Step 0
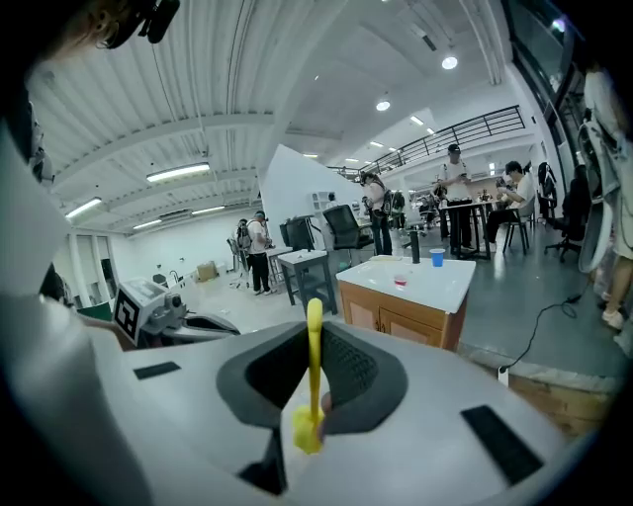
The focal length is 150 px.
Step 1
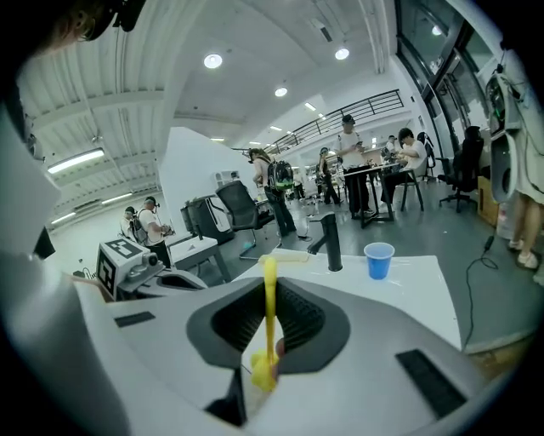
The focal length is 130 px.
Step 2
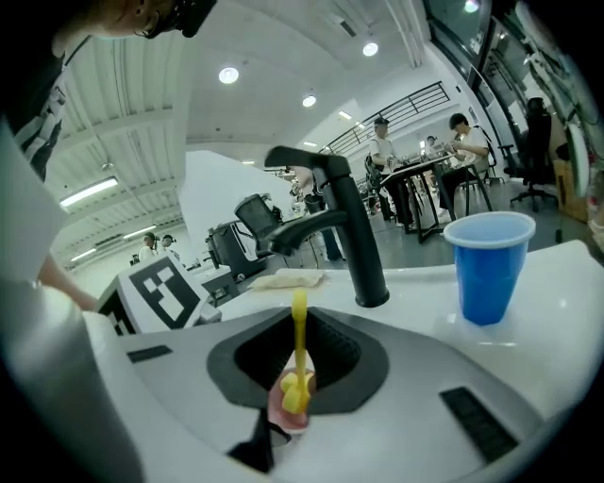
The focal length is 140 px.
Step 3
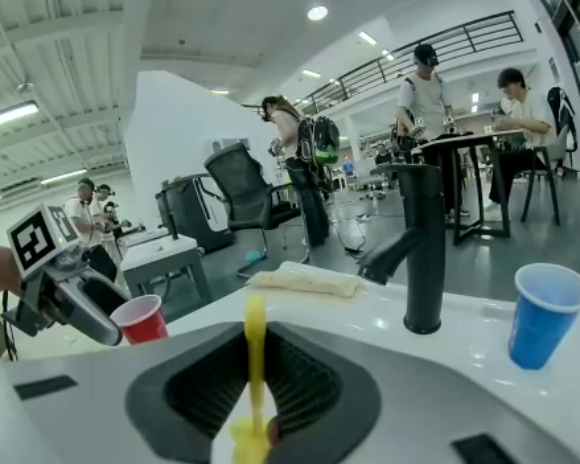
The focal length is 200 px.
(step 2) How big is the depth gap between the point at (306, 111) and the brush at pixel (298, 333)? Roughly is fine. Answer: Something like 487 cm.
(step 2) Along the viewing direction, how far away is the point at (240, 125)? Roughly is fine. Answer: I'd estimate 484 cm.
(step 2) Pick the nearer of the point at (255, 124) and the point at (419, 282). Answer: That's the point at (419, 282).
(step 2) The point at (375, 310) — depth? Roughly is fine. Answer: Its depth is about 15 cm.
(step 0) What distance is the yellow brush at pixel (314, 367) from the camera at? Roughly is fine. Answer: The depth is 9 cm.
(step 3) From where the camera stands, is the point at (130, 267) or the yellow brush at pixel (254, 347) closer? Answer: Pretty sure it's the yellow brush at pixel (254, 347).
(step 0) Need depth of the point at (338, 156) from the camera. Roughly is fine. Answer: The depth is 668 cm.
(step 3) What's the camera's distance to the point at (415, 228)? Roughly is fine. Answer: Roughly 18 cm.
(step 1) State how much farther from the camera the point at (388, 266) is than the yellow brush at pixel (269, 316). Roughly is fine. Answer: 14 cm, approximately.
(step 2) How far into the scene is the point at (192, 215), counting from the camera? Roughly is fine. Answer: Estimated at 251 cm.
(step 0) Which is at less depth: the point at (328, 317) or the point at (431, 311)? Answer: Should be the point at (431, 311).
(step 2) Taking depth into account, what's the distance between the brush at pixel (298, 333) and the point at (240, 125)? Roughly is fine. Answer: 725 cm
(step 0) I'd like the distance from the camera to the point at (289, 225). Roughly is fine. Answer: Around 332 cm.
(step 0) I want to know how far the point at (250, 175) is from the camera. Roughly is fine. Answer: It's about 342 cm away.
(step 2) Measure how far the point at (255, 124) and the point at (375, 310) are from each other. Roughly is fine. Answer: approx 732 cm
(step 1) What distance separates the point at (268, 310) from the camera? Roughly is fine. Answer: The point at (268, 310) sits about 9 cm away.
